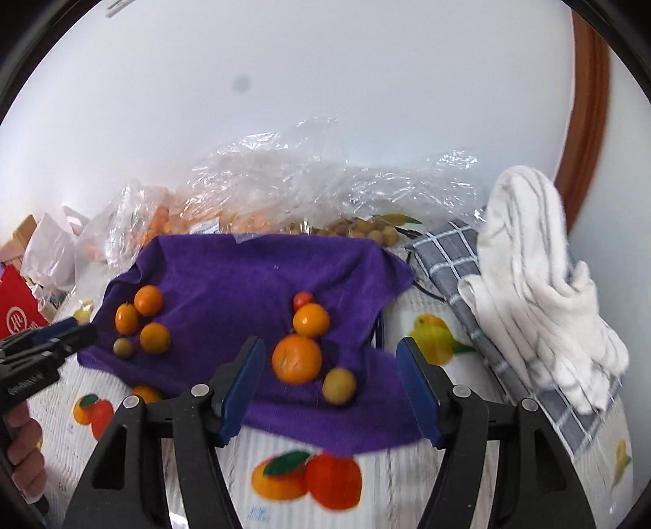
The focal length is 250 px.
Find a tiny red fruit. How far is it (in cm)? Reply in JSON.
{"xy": [303, 299], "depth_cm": 24.3}
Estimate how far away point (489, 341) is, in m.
0.194
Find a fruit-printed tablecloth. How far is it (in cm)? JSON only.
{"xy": [427, 313], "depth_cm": 25.7}
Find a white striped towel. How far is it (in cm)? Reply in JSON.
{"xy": [541, 277], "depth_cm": 16.7}
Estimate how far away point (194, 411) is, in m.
0.060
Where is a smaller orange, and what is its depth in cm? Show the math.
Pixel: (311, 320)
Edge pixels: (293, 320), (329, 320)
Size in pixels = 329 − 293 = 36 px
Real size ≈ 3.3 cm
Depth = focal length × real size / size in pixels = 250 × 3.3 / 36 = 22.9 cm
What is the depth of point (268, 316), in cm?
25.0
